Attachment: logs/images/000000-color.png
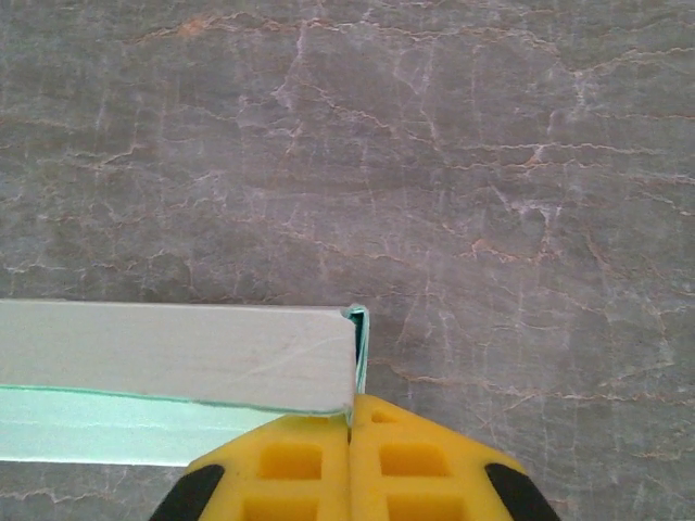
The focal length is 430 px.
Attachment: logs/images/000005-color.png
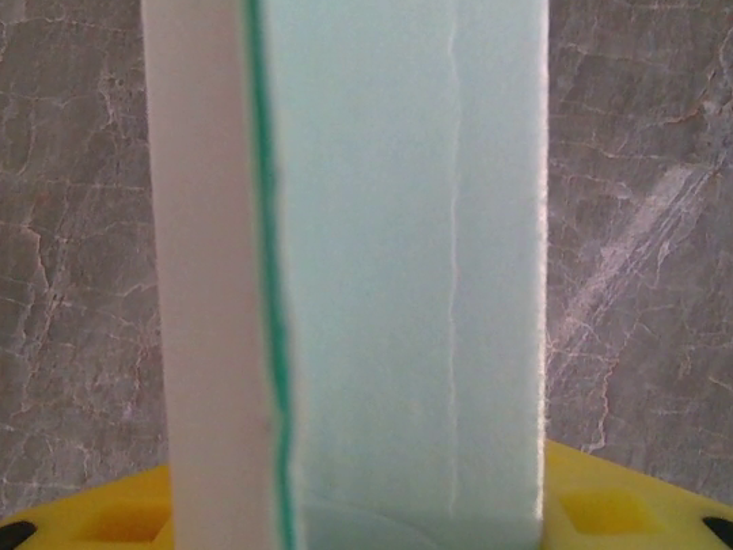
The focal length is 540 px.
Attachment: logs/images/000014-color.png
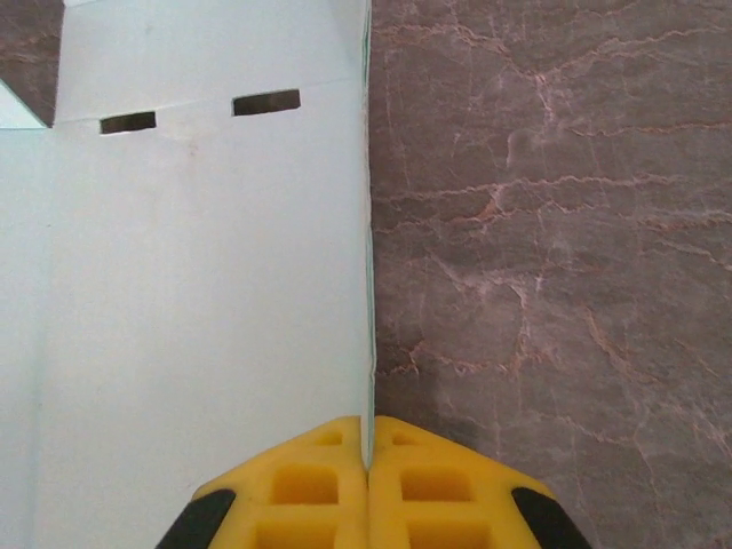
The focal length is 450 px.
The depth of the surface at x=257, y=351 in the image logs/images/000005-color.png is 2 in.
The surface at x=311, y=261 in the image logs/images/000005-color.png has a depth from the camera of 2 in.
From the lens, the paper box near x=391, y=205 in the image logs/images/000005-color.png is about 2 in away.
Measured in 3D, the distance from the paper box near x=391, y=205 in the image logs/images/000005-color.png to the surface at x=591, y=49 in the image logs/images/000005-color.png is 5 in.
